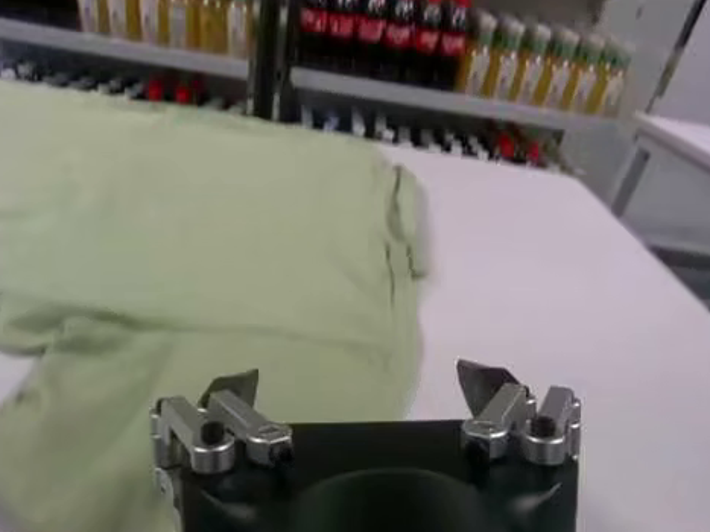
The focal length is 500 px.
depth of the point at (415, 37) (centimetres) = 118.8
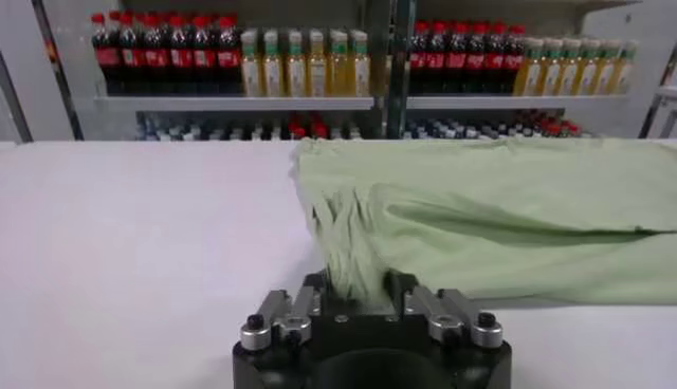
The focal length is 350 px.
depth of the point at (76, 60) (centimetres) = 101.3
